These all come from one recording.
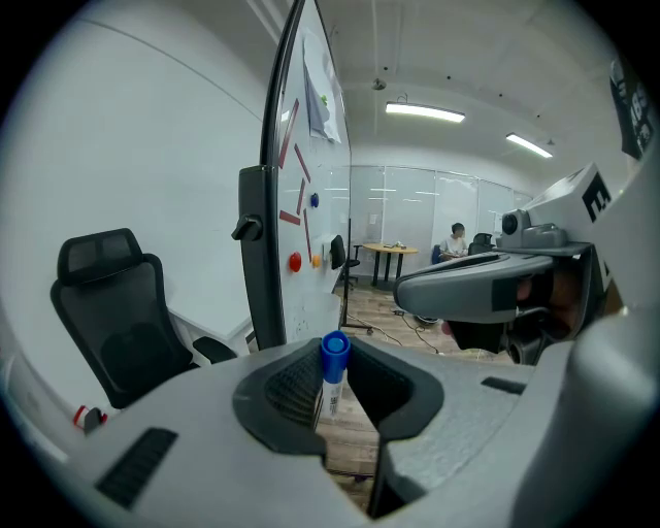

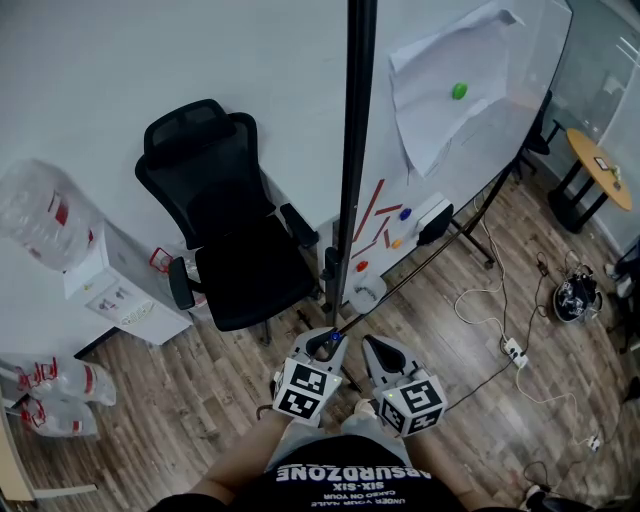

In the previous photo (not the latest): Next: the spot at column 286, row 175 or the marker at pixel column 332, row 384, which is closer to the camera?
The marker at pixel column 332, row 384

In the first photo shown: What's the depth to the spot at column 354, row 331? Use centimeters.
160.2 cm

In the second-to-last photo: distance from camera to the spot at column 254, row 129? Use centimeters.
107.7 cm

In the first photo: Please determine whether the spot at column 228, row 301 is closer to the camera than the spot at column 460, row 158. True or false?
True

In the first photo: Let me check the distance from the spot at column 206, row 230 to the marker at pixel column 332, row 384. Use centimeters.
114.2 cm

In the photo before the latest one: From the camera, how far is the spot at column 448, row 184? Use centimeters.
256.2 cm

